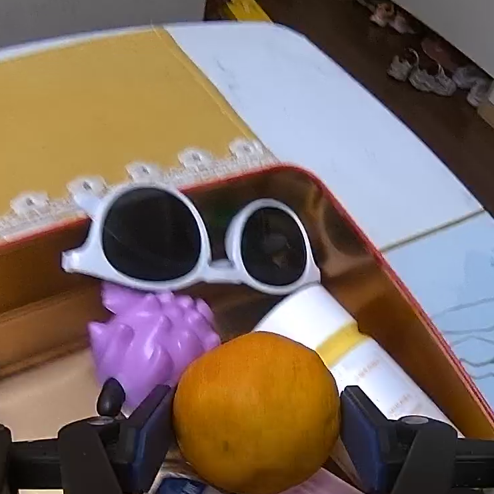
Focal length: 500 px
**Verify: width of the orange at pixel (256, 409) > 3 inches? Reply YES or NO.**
NO

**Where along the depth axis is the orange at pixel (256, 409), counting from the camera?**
The z-distance from the camera to the orange at pixel (256, 409) is 0.129 meters.

